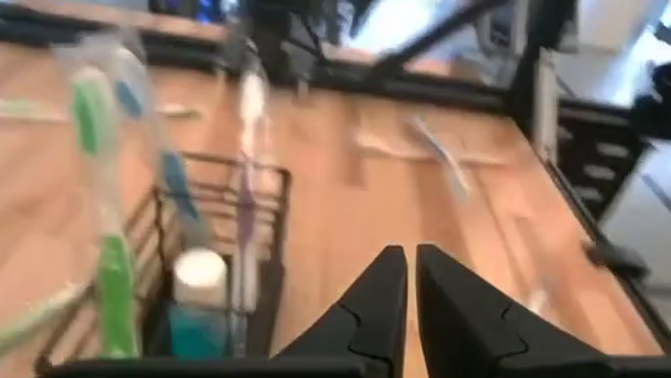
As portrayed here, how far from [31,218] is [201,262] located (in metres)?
0.221

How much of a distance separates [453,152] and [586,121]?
0.253m

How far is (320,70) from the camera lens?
2.072ft

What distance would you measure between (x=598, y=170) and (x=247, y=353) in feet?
2.077

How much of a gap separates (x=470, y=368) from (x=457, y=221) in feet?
1.279

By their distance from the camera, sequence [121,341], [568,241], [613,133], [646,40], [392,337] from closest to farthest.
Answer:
1. [392,337]
2. [121,341]
3. [568,241]
4. [613,133]
5. [646,40]

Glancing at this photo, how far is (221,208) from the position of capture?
0.412 m

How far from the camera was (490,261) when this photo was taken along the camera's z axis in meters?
0.404

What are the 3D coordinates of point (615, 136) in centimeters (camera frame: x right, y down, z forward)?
(42.4, -7.9, 65.8)

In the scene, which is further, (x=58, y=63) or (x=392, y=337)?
(x=58, y=63)

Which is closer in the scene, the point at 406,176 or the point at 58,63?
the point at 406,176

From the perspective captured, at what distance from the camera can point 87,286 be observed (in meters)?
0.324

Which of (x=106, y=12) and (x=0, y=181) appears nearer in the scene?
(x=0, y=181)

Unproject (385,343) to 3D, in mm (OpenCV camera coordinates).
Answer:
(7, 21, 61)

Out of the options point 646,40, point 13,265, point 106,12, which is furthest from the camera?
point 646,40

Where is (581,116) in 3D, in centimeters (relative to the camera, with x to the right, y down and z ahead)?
(36.5, -10.7, 64.9)

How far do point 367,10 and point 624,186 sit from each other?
0.643m

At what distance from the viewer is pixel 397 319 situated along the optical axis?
6.8 cm

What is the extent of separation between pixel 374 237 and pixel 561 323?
169 millimetres

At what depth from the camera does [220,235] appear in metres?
0.382

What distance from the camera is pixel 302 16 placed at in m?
0.589

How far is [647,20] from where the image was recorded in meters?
3.634

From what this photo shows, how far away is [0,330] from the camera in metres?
0.294
